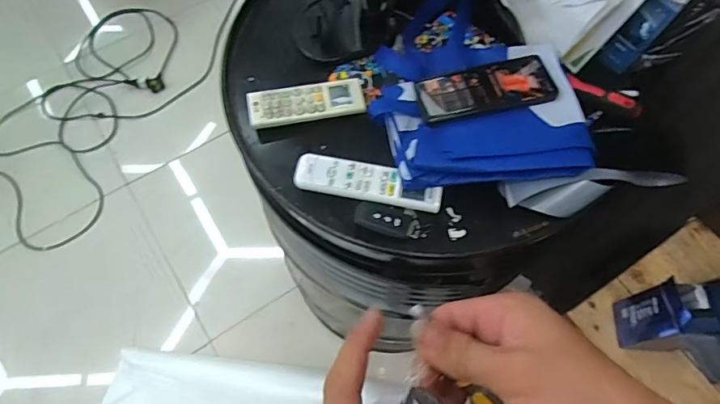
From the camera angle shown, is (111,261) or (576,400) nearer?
(576,400)

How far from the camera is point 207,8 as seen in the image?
1936mm

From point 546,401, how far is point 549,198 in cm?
38.8

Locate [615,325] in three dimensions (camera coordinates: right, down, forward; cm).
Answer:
(35.5, 17.1, 66.5)

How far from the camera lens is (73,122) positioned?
1.62 meters

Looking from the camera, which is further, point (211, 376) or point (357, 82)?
point (211, 376)

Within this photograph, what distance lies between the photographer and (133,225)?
4.943 feet

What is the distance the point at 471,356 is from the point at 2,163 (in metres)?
1.80

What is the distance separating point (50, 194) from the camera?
5.083 ft

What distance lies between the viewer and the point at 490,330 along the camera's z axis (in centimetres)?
27.7

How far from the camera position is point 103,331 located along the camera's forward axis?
1.47m

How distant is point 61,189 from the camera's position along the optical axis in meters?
1.55

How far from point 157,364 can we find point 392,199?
1.04 m

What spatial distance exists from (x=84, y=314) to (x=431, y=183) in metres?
1.35

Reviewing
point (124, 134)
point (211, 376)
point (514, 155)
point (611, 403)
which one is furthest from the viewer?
point (124, 134)

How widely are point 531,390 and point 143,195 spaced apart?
1.49 m

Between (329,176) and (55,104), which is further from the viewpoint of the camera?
(55,104)

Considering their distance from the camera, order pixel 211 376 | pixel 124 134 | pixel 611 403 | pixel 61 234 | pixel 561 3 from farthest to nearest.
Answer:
pixel 124 134
pixel 61 234
pixel 211 376
pixel 561 3
pixel 611 403

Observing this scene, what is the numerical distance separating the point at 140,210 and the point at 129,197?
2.61 inches

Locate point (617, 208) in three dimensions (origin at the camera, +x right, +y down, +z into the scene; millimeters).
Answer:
(524, 14, 973)

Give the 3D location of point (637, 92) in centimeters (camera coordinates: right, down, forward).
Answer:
(37.2, -14.7, 64.2)

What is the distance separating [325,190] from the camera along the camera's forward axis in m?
0.58

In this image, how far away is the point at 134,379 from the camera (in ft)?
4.26
